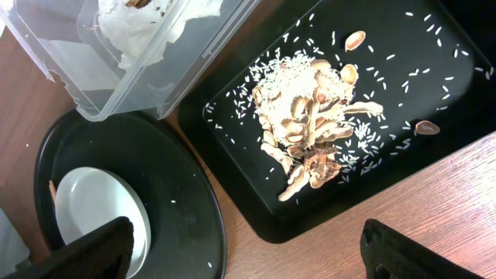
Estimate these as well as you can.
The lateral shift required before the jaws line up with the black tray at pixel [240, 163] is 0.8 centimeters left.
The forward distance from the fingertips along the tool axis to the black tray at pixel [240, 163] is 19.2 centimeters.
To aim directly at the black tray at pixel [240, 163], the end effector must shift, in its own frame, down.
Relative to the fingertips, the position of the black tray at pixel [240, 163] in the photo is higher.
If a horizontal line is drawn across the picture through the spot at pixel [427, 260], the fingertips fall above it.
